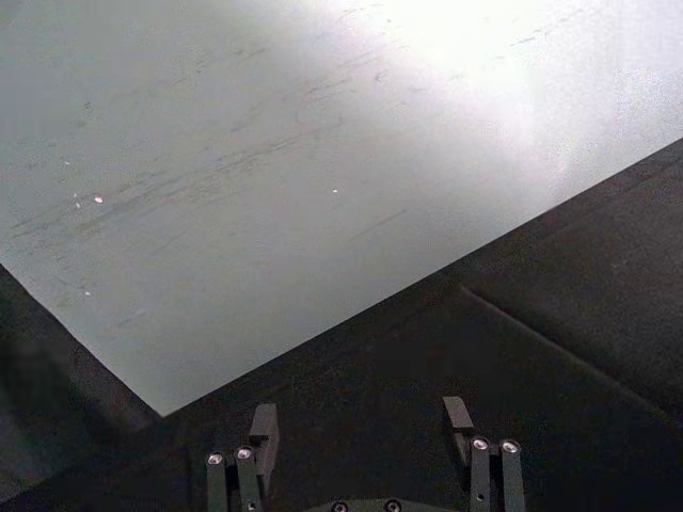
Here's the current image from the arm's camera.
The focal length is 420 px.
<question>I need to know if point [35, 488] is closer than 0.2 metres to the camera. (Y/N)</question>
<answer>N</answer>
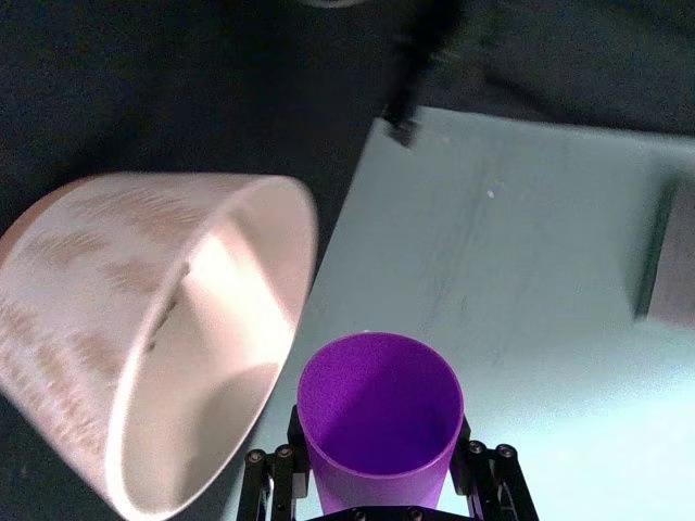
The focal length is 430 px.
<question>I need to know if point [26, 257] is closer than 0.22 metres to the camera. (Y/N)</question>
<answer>Y</answer>
